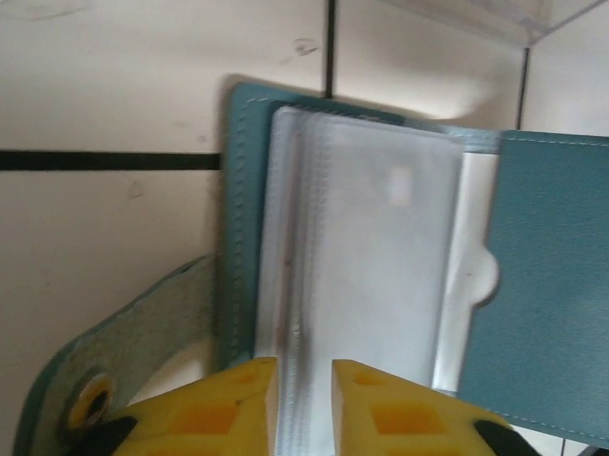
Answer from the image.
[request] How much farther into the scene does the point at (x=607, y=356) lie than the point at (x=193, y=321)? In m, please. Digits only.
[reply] 0.033
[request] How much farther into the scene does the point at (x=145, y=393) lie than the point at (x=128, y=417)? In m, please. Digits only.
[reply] 0.029
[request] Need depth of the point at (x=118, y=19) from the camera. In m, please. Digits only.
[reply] 0.079
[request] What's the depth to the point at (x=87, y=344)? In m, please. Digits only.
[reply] 0.077
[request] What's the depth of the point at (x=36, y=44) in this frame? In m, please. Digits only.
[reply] 0.072
